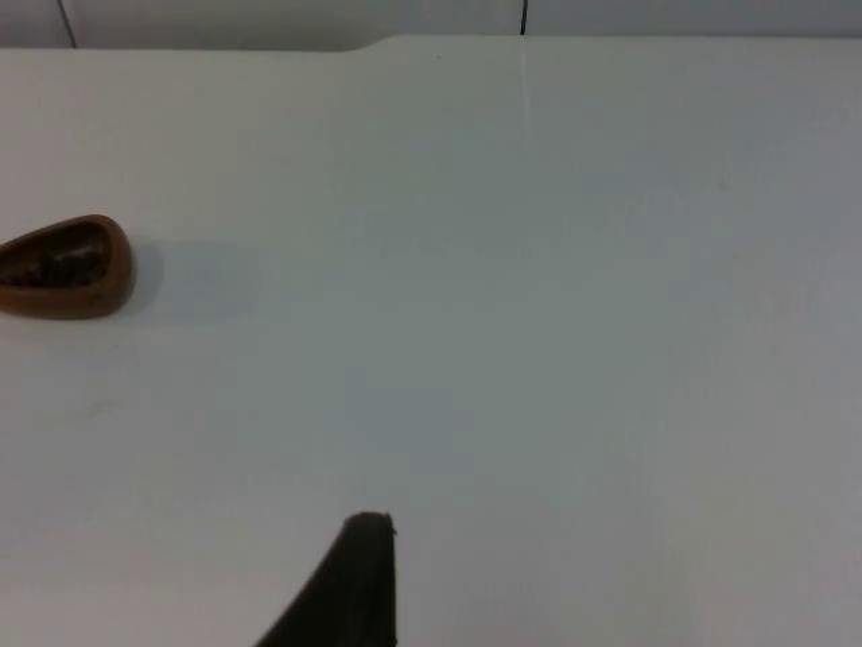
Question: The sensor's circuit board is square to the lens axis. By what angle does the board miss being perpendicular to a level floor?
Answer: 48°

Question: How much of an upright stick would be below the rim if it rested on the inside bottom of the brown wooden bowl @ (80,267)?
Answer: 21 mm

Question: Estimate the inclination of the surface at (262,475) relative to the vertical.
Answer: 90°

